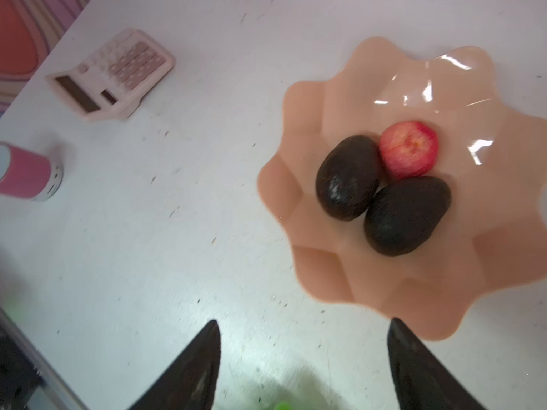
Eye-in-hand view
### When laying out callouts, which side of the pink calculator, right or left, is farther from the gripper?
Left.

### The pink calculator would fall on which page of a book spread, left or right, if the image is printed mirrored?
Right.

